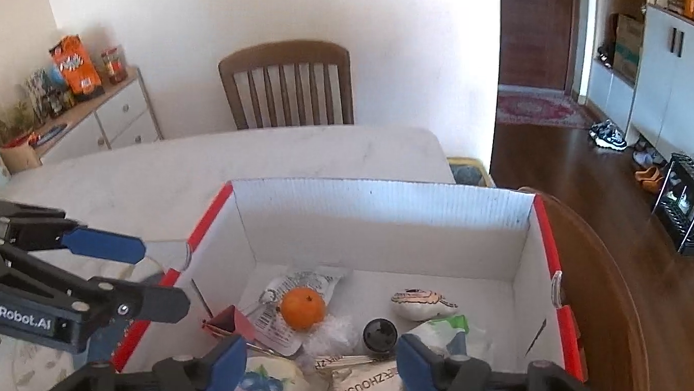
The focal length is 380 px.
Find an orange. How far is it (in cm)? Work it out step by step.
Location: (301, 308)
Endpoints: (284, 319), (321, 295)
Size in pixels = √((321 − 284)² + (319 − 295)²) = 44 px
Actual size ≈ 3.7 cm
Depth = focal length × actual size ÷ size in pixels = 380 × 3.7 ÷ 44 = 32.0 cm
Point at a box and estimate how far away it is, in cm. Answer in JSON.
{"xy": [482, 246], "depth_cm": 32.6}
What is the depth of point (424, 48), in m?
1.073
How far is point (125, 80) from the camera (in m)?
1.188
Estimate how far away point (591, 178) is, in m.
1.668
